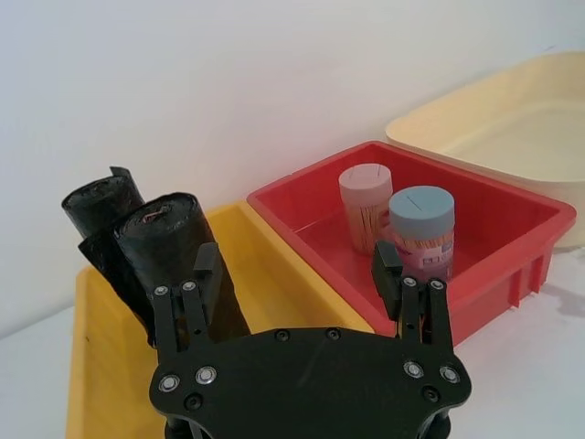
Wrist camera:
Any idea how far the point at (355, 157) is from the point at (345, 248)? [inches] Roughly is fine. Estimated: 5 in.
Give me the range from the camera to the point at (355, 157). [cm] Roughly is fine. I'd estimate 48 cm.
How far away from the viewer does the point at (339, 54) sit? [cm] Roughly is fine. Somewhere near 47 cm.
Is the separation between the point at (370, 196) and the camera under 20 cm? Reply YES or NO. NO
